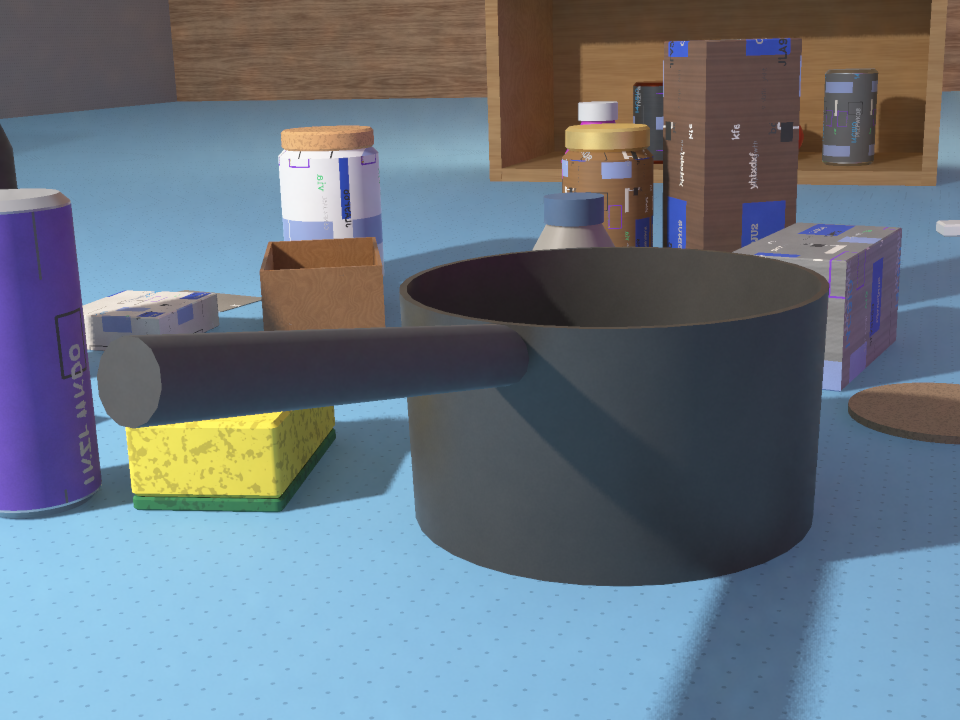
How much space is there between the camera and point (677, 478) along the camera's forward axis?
0.435m

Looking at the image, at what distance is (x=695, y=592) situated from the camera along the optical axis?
439 millimetres

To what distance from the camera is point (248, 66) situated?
14.834 ft

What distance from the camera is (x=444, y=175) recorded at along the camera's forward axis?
1.822m

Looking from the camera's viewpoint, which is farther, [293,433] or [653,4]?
[653,4]

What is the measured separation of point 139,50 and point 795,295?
4259 millimetres

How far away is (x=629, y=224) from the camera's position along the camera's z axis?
827 mm

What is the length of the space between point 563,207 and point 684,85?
0.237m

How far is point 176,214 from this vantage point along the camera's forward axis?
1481 mm

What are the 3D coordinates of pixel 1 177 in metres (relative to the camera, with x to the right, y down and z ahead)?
(-0.268, -0.102, 0.697)

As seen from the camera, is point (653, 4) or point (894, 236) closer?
point (894, 236)

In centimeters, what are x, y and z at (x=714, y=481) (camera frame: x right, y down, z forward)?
(8.3, 4.3, 43.9)

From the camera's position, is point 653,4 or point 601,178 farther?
point 653,4

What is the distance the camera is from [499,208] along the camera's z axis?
1.449m

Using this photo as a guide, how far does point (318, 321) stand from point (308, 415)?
281mm

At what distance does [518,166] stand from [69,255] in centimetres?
126.4

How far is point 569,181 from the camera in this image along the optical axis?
2.734 ft

